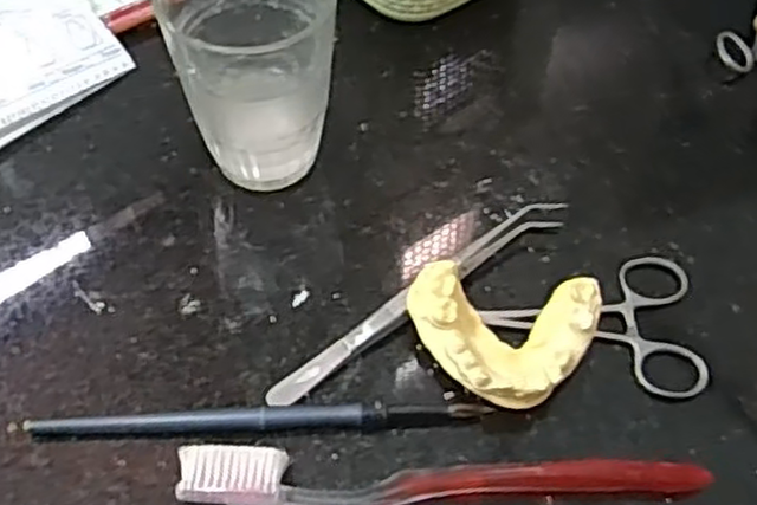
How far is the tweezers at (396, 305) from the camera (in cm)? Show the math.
Edges: (266, 402), (559, 203)
Actual size across the line of sight ≈ 14.5 cm
Size in pixels = √((559 - 266)² + (402 - 203)²) = 354 px
Focal length ≈ 870 px
Distance = focal length × actual size / size in pixels = 870 × 14.5 / 354 = 35.6 cm
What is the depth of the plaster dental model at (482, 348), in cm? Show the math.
Edges: (407, 309), (602, 309)
Actual size across the line of sight ≈ 7.6 cm
Size in pixels = 602 - 407 = 195 px
Distance = focal length × actual size / size in pixels = 870 × 7.6 / 195 = 33.9 cm
